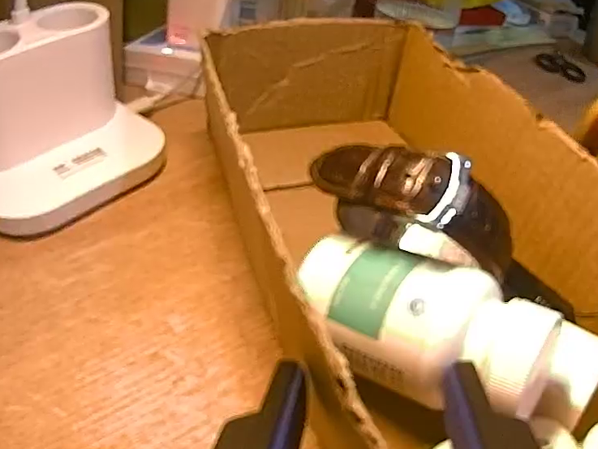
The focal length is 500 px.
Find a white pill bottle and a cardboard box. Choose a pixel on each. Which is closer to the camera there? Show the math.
White pill bottle: pixel (402, 313), depth ≈ 13.4 cm
Cardboard box: pixel (294, 90), depth ≈ 26.3 cm
Depths: 13.4 < 26.3
Closer to the camera: white pill bottle
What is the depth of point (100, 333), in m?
0.161
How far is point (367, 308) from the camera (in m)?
0.139
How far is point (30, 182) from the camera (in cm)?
19.2
